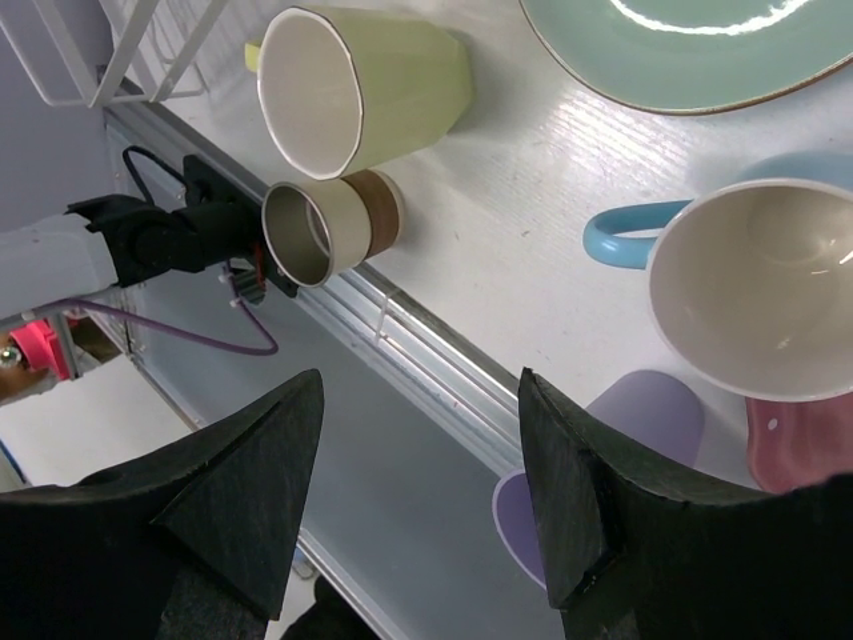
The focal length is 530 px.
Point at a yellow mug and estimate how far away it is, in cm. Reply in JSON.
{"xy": [363, 87], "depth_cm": 24.6}
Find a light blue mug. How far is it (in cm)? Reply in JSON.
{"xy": [751, 274], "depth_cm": 25.4}
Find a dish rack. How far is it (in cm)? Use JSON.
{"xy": [149, 56], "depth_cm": 48.2}
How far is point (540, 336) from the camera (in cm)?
37.7
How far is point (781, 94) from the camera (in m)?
0.221
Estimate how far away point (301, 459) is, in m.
0.125
